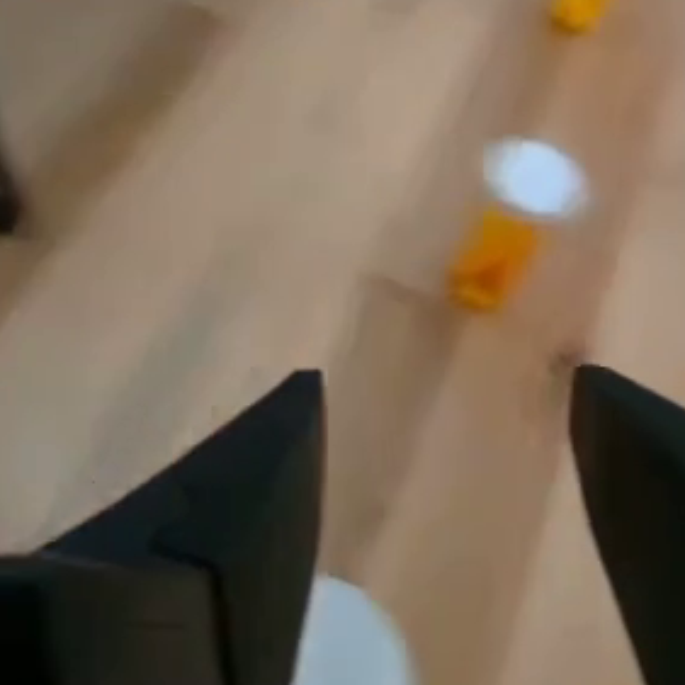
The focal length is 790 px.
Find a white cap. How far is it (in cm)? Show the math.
Location: (538, 183)
Edge pixels: (487, 178), (584, 178)
Apparent span = 584 - 487 = 97 px
Actual span ≈ 2.9 cm
Distance = focal length × actual span / apparent span = 790 × 2.9 / 97 = 23.6 cm
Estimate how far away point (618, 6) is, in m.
0.370
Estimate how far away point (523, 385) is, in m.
0.258
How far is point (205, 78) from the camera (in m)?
0.305
